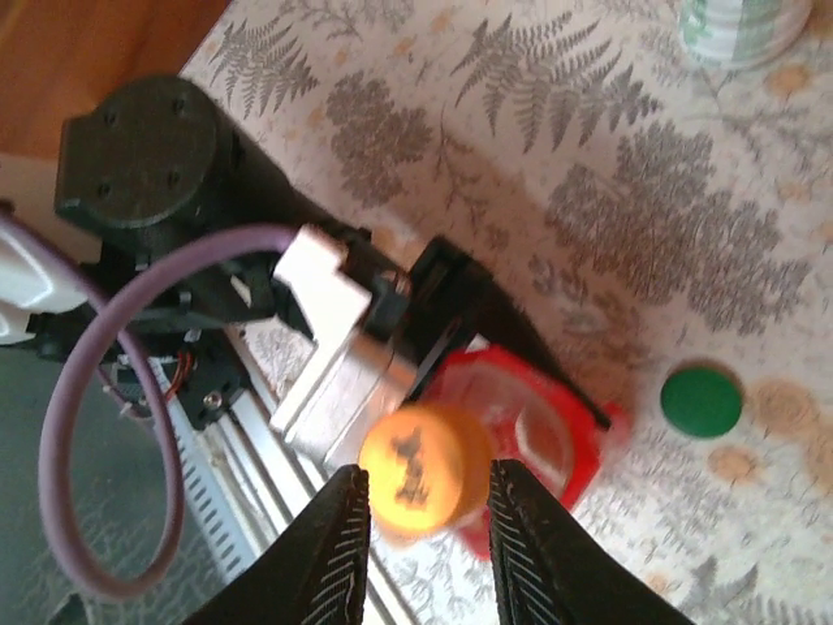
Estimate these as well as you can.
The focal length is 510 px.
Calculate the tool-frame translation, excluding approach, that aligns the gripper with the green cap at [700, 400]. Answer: Right by 6 in / down by 4 in.
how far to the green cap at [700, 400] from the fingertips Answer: 9 in.
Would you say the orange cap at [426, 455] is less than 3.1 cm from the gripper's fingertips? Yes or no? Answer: Yes.
